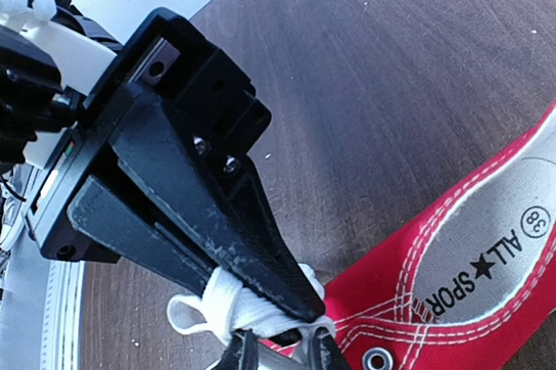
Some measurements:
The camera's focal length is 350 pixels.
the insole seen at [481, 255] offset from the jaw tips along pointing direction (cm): 3.1
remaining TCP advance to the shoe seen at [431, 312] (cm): 2.4
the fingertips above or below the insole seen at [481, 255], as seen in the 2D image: below
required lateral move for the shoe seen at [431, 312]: right
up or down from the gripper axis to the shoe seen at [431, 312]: down
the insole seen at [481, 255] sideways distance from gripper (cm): right by 8.1
